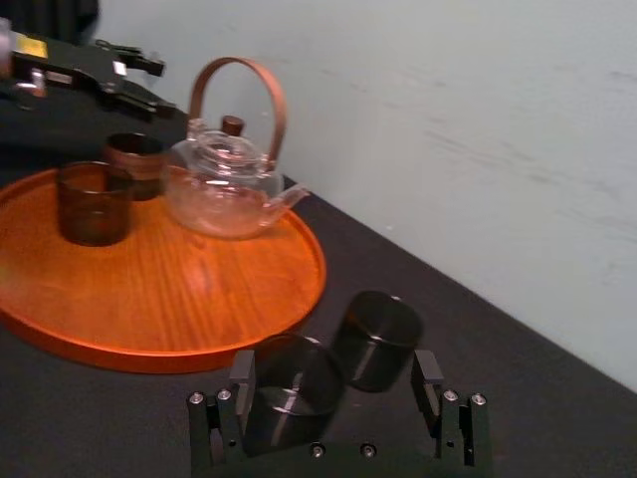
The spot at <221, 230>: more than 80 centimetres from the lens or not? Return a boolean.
False

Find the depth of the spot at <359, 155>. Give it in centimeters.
I'd say 59.9 centimetres.

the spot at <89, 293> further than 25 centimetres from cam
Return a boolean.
True

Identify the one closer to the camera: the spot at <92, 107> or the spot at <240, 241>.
The spot at <240, 241> is closest.

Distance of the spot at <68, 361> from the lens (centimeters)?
Close to 27.0 centimetres.

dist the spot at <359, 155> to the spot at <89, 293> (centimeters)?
roughly 41.4 centimetres

